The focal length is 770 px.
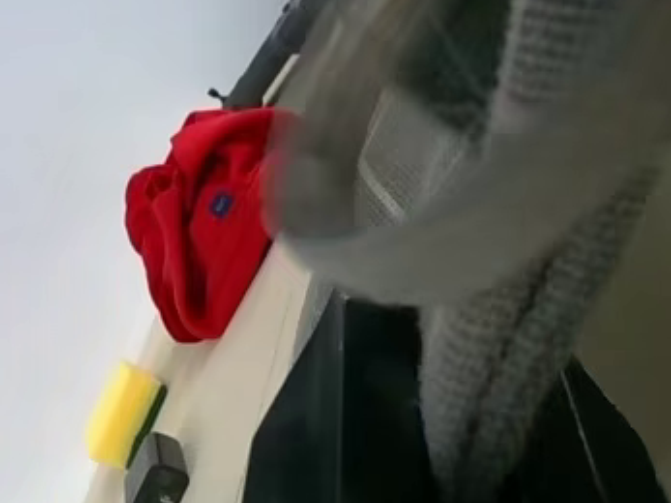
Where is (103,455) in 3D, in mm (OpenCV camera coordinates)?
(-167, 147, 554)

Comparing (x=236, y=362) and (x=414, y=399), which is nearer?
(x=414, y=399)

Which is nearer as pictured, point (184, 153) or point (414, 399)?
point (414, 399)

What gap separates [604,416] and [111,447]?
535mm

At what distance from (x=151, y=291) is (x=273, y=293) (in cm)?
15.5

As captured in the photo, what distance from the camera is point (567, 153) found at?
6.5 cm

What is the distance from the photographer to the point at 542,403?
0.064 metres

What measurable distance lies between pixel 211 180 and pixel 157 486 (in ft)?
0.625

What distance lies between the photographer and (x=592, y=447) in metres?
0.063

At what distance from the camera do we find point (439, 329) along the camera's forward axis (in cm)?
6.5

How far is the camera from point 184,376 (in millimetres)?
540

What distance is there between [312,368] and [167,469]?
14.07 inches

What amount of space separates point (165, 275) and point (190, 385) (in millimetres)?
76

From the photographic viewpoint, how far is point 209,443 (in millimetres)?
402

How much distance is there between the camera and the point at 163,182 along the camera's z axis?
0.522 metres

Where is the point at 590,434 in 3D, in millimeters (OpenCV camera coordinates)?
(22, 16, 64)

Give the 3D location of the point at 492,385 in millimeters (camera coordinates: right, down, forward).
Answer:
(13, 11, 62)

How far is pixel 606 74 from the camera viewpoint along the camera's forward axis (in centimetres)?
6.3

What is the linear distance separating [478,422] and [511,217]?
18mm

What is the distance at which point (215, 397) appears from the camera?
437mm
